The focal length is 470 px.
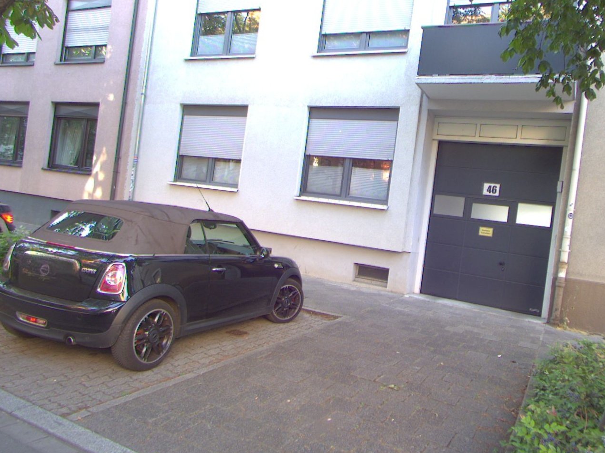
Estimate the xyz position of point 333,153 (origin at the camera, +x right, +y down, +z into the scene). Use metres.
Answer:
(0.66, -1.47, 9.91)

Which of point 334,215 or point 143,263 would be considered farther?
point 334,215

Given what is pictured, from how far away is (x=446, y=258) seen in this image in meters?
9.15

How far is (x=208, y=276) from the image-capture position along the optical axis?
16.7 ft

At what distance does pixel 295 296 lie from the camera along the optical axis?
6618 mm

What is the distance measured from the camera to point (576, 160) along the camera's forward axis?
732 cm

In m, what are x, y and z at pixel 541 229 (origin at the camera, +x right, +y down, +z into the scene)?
(4.42, 0.06, 8.23)

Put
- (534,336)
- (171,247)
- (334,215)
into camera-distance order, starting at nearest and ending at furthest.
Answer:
(171,247) < (534,336) < (334,215)

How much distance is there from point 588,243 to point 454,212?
2.54m

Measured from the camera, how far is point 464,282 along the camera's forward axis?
8919 mm

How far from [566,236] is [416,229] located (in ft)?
8.91

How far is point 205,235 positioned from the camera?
204 inches

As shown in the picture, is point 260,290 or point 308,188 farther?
point 308,188

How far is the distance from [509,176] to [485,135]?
34.8 inches

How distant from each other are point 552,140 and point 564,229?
5.39 ft

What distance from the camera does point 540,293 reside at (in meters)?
8.17

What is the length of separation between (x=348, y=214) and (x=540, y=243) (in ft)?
12.2

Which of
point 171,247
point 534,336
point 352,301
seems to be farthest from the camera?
point 352,301

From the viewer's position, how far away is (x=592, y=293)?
7163 mm

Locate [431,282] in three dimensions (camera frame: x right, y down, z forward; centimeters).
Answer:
(261, 108, 927)

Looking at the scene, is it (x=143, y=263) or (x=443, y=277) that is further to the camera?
(x=443, y=277)

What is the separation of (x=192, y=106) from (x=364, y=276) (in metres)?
6.04

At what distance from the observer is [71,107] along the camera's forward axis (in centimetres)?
1450
